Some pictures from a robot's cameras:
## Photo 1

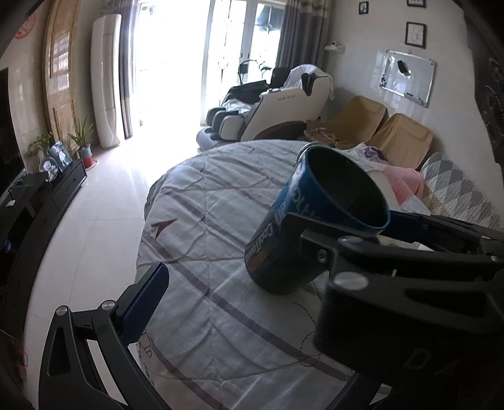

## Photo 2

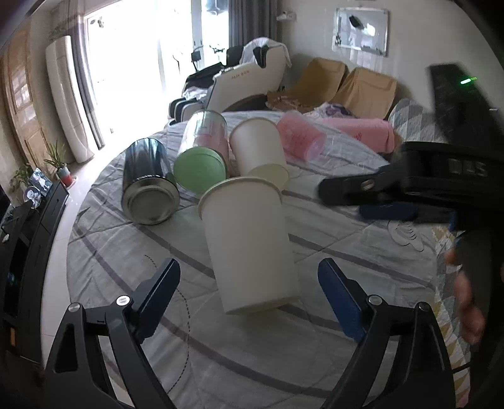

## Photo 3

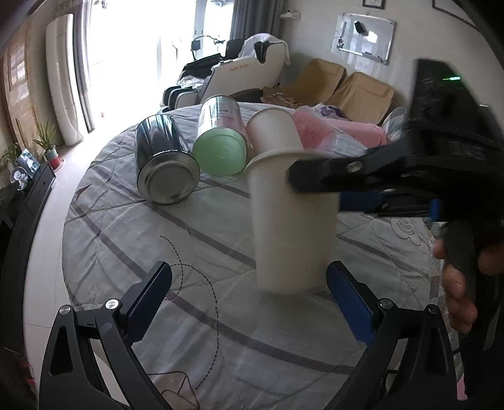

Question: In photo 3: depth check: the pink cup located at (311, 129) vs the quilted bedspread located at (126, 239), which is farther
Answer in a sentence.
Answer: That would be the pink cup.

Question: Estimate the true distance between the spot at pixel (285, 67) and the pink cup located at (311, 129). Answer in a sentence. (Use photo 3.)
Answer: My estimate is 2.066 m.

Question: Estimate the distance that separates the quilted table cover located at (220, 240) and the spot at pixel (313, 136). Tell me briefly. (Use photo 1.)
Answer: Approximately 1.725 m.

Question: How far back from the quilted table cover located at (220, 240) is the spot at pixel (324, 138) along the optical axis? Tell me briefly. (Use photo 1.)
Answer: Approximately 1.372 m.

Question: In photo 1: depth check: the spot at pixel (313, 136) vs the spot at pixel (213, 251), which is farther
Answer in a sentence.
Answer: The more distant is the spot at pixel (313, 136).

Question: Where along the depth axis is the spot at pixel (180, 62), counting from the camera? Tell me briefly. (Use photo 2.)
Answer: Around 1.951 m.

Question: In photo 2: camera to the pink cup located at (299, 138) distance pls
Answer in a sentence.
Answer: That's 0.263 m.

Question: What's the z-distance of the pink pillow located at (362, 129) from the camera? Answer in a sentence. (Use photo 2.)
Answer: It's roughly 0.812 m from the lens.

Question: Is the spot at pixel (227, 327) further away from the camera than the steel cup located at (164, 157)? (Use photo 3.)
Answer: No

